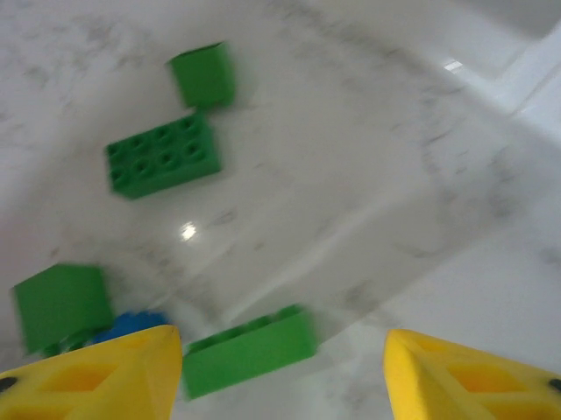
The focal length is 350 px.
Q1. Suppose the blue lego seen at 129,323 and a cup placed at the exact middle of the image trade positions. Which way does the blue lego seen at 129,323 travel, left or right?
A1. right

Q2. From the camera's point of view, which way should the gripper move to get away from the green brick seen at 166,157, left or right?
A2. right

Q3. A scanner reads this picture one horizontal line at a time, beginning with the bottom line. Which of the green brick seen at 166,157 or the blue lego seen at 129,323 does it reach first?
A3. the blue lego

